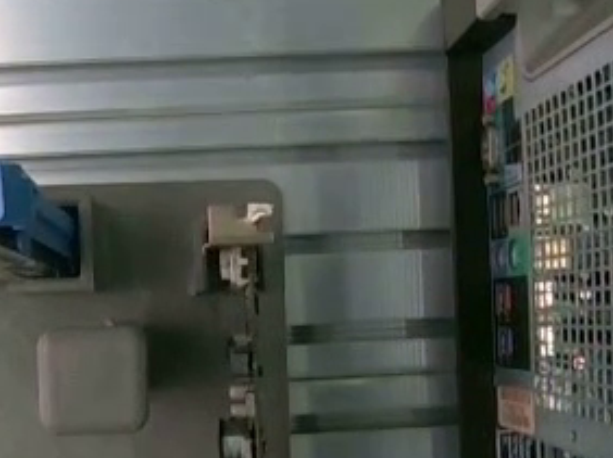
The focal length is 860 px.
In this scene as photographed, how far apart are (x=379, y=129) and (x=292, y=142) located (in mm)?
39

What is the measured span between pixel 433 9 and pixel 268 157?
0.098 m

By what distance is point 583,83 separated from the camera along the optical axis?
291 millimetres

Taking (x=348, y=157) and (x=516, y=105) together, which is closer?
(x=516, y=105)

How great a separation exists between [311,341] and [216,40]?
14.0cm

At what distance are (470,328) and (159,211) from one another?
142 mm

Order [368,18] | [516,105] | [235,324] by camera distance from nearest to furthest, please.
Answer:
[516,105] < [235,324] < [368,18]

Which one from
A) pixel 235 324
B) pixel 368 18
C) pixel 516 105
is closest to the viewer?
pixel 516 105

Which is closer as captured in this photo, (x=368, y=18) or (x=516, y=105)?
(x=516, y=105)

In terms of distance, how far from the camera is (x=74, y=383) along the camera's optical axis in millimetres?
223

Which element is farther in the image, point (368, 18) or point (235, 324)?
point (368, 18)

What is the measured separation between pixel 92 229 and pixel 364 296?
0.125m

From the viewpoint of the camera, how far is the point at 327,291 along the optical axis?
1.258 feet

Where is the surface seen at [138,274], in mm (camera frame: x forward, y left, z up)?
(368, 73, -20)

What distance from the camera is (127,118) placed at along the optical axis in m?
0.381

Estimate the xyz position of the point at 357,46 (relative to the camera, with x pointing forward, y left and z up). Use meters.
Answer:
(0.395, -0.021, 0.079)

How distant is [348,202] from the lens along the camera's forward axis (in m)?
0.388

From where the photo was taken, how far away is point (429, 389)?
38.4 centimetres

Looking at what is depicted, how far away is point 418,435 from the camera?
382 mm

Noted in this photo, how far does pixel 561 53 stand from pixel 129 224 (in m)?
0.182

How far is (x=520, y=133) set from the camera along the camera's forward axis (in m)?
0.345

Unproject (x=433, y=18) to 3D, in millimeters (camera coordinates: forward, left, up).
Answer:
(400, -55, 92)

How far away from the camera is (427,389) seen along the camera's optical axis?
0.384m
